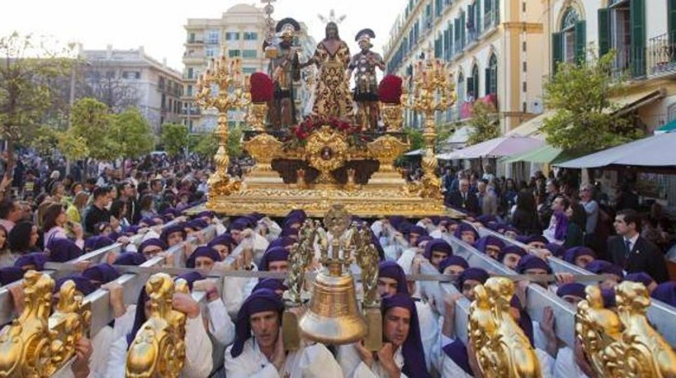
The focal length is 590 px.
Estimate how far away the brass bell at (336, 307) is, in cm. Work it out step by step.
Edge pixels: (326, 271), (326, 343)
Actual size ≈ 31.6 cm
Size in pixels = 343 − 271 = 72 px
Depth = focal length × actual size ÷ size in pixels = 590 × 31.6 ÷ 72 = 258.9 cm
